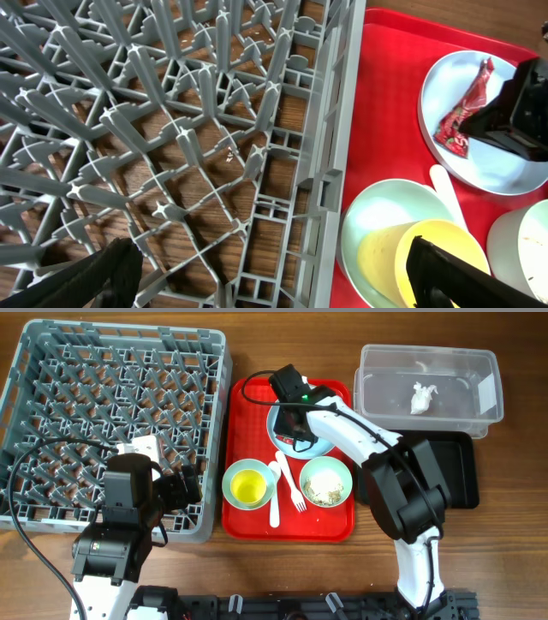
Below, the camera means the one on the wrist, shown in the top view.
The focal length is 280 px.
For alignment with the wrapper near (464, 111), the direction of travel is right.
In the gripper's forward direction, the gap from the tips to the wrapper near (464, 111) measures 0.244 m.
